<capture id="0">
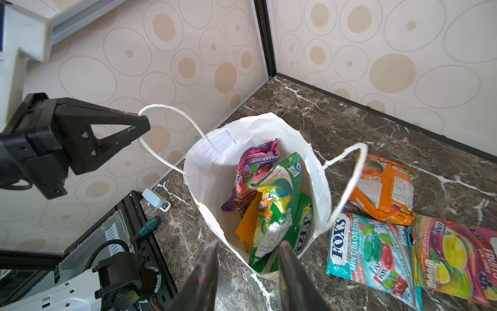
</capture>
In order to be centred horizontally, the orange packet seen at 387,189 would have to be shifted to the left.
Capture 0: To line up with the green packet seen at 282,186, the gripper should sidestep right.
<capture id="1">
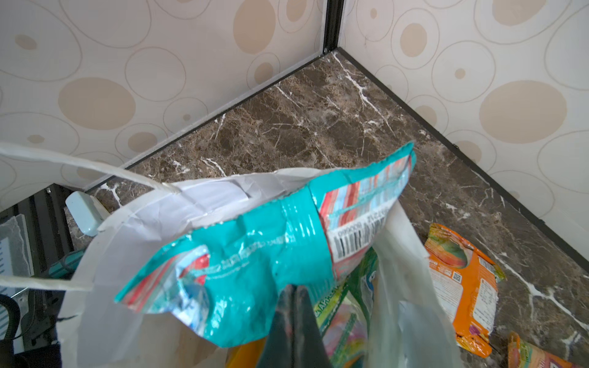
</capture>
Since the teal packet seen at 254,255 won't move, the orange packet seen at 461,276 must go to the left in the image to meet it.
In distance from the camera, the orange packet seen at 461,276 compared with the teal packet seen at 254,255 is farther.
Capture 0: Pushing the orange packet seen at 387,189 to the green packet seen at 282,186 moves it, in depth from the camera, closer
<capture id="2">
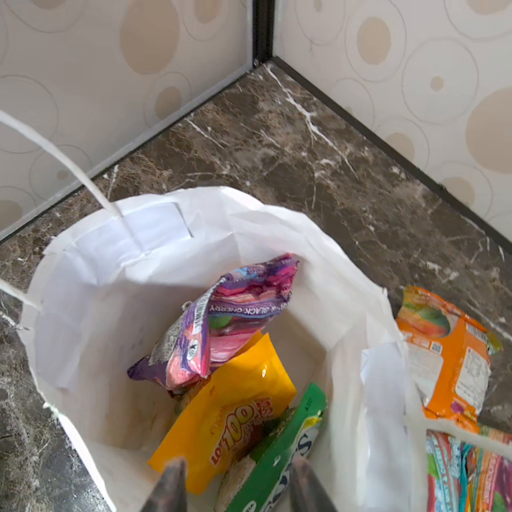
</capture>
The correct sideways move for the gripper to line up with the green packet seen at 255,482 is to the right.
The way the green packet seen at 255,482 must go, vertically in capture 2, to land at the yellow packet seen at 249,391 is up.
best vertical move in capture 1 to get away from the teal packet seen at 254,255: down
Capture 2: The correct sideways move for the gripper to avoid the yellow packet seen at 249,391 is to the left.
